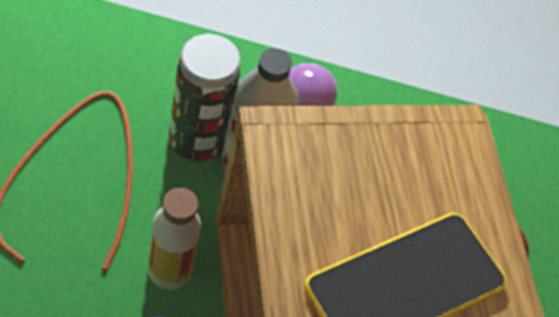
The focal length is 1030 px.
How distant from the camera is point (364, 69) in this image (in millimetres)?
1981

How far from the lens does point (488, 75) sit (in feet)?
6.626

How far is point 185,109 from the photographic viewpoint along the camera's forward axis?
1.002m

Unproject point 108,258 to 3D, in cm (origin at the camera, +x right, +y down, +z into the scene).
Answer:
(-16.5, 9.7, 99.7)

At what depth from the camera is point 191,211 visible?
2.940 feet

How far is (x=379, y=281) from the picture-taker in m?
0.807

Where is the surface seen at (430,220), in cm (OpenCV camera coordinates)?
(12.1, 4.9, 85.3)

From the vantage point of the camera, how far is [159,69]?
1.133m

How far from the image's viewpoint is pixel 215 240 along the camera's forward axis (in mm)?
1032

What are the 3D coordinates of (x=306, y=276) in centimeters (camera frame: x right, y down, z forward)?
(2.0, 9.1, 80.8)

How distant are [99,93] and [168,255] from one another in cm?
24.2

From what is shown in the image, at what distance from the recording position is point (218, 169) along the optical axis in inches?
42.39

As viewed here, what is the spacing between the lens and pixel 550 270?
107.6 cm
